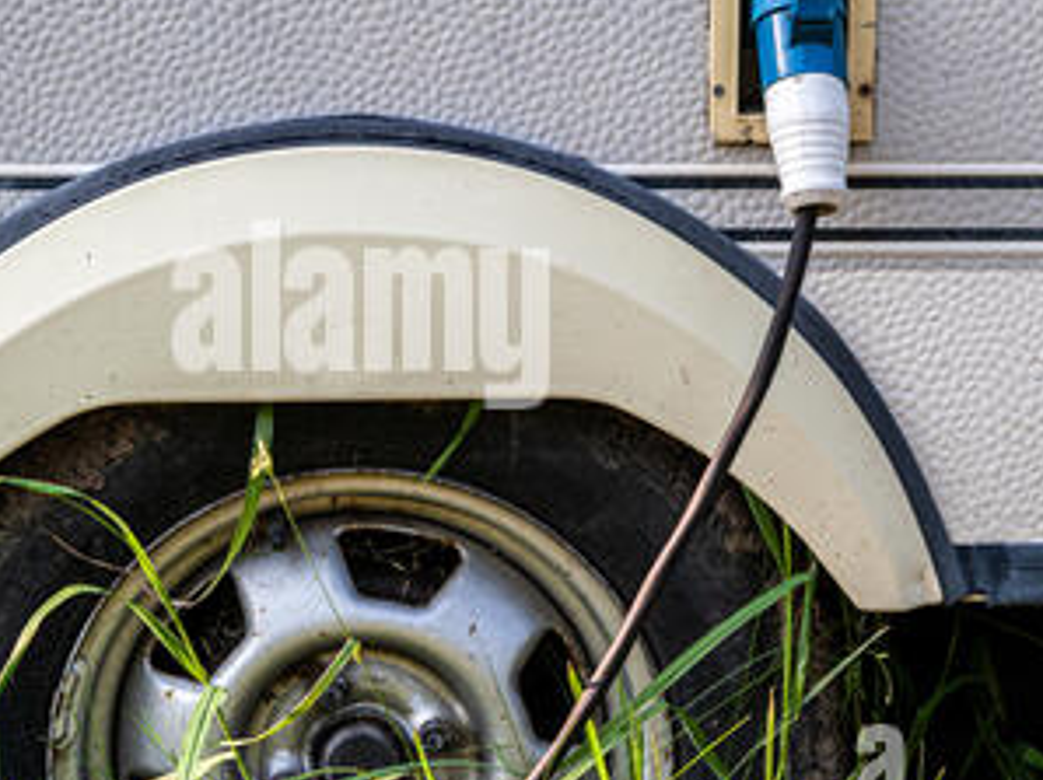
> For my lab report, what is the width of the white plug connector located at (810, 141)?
Just about 0.04m.
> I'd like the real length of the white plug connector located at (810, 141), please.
close to 0.08m
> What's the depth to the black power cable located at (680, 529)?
Estimated at 1.28m.
